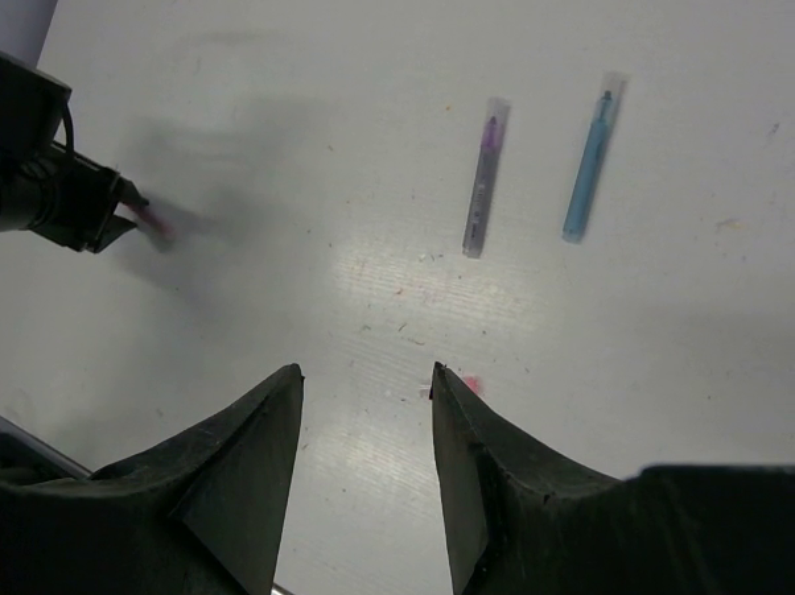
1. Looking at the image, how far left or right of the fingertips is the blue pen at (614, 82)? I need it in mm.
Right: 164 mm.
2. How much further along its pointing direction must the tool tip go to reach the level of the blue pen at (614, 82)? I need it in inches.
10.7 in.
